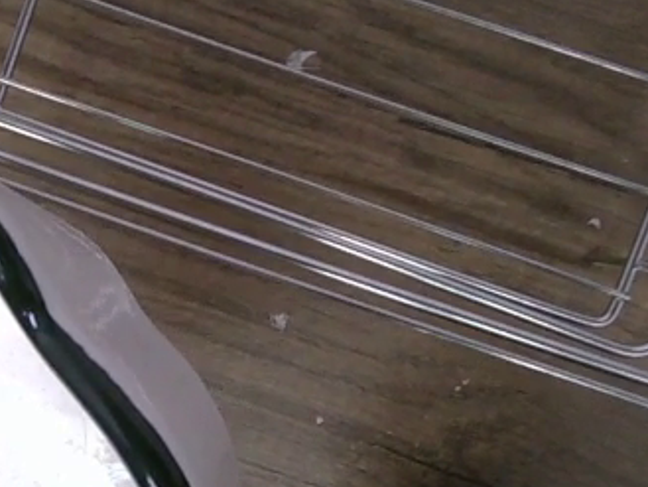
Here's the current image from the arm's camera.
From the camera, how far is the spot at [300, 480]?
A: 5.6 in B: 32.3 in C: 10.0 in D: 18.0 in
C
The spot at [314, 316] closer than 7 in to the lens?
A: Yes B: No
B
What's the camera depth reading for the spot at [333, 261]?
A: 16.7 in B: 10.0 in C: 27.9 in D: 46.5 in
B
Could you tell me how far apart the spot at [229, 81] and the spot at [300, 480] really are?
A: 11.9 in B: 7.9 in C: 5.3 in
C
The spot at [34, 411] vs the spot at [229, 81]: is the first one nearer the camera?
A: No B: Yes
B
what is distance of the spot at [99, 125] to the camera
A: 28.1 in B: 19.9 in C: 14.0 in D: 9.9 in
D
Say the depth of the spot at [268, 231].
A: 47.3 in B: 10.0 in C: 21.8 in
B
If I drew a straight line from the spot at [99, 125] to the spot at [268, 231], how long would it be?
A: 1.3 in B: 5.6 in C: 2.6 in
C
